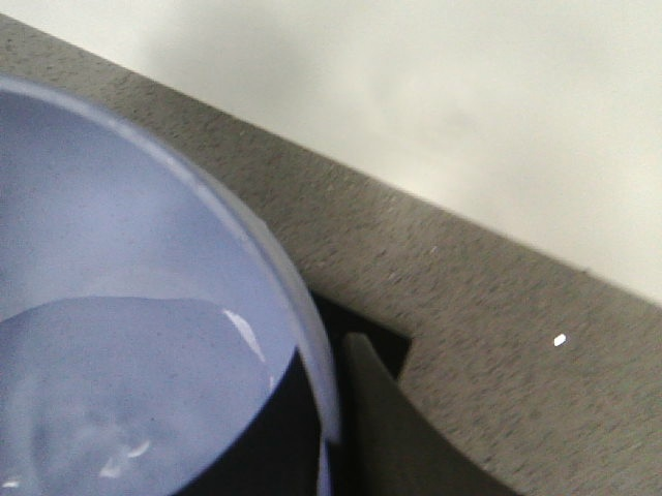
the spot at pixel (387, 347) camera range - 13.3 inches.
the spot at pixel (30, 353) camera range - 5.9 inches.
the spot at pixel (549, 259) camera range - 15.1 inches.
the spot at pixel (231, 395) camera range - 5.6 inches.
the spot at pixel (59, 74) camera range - 16.1 inches.
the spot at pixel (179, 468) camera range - 5.6 inches.
